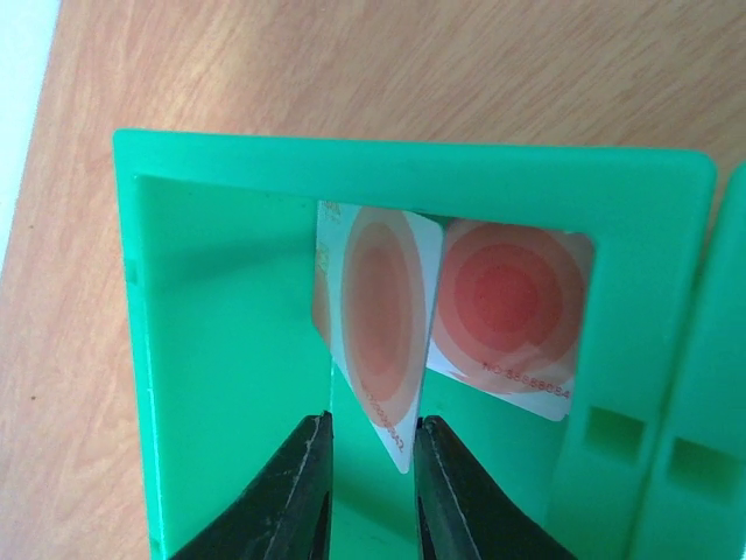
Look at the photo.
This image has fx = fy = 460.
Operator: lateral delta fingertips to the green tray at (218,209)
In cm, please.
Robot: 4 centimeters to the left
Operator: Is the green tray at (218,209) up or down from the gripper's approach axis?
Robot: up
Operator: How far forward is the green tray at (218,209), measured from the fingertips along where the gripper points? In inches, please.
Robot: 2 inches
